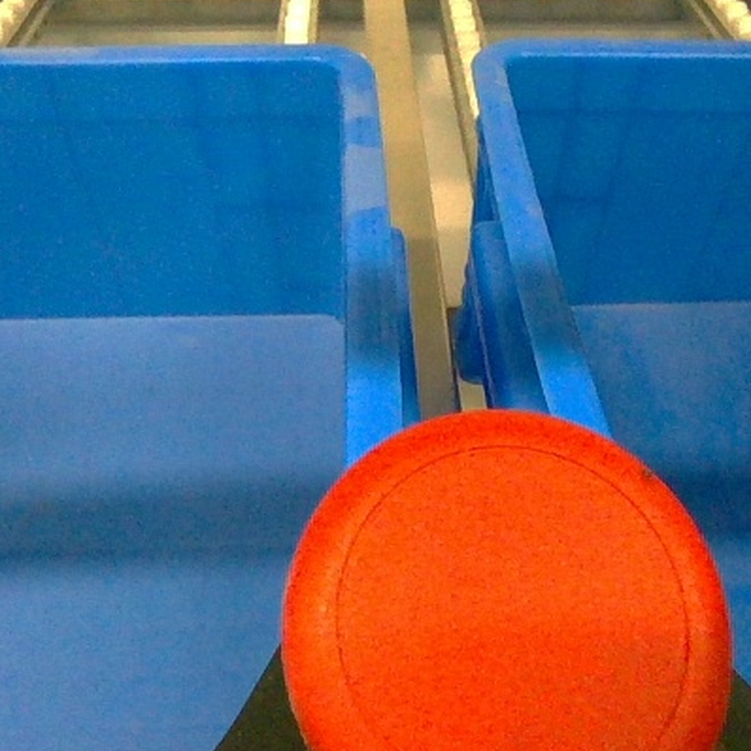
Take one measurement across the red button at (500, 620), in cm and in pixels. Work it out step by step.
Real size ~ 3.7 cm
Edges: (283, 620), (729, 620)
Apparent size = 729 - 283 = 446 px
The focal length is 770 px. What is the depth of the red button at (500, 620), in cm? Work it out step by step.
Distance = focal length * real size / apparent size = 770 * 3.7 / 446 = 6.4 cm
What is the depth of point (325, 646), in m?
0.06
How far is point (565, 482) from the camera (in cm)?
6.6
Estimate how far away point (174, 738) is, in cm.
30.0
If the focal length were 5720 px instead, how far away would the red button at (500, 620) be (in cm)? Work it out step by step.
Distance = focal length * real size / apparent size = 5720 * 3.7 / 446 = 47.5 cm
